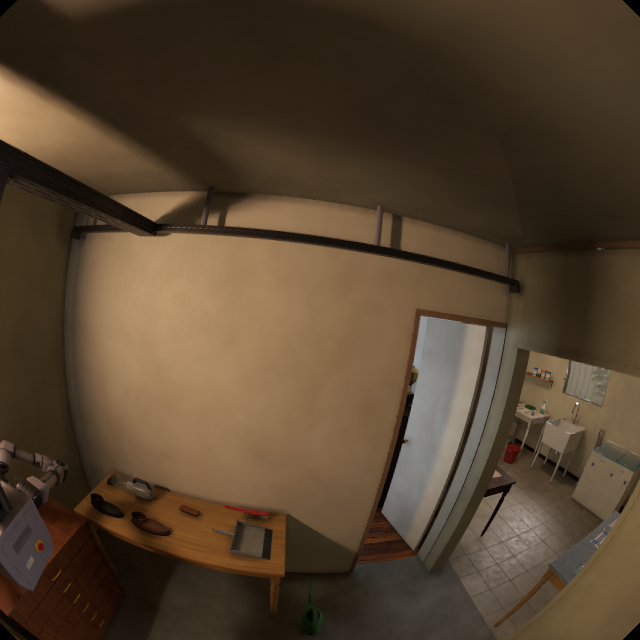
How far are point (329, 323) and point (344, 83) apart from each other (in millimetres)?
1069

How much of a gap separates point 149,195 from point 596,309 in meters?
2.41

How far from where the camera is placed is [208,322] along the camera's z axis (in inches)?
50.59

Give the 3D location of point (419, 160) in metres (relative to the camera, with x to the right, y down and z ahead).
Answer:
(0.309, -0.495, 0.680)

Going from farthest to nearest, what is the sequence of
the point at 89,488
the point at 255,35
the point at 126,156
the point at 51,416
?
the point at 89,488, the point at 51,416, the point at 126,156, the point at 255,35

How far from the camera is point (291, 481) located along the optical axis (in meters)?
1.38

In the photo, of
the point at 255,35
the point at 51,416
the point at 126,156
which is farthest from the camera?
the point at 51,416

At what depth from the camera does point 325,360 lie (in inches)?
53.01

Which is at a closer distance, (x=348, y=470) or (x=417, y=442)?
(x=348, y=470)

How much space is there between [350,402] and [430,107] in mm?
1324

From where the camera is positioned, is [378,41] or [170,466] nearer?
[378,41]

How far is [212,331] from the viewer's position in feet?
4.23

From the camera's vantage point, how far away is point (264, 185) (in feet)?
3.68

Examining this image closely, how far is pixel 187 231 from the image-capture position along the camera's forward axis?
3.756 ft

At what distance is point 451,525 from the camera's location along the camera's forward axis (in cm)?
144.4

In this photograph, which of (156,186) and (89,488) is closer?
(156,186)

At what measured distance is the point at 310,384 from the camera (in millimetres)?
1349

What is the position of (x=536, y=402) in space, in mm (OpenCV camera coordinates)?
(4050, 1543, 3634)

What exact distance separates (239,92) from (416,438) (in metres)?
2.52

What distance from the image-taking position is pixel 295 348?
133.0cm

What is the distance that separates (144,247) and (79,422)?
4.467ft

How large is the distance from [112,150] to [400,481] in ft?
10.19

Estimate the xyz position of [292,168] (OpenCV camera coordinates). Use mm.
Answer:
(-106, -581, 901)
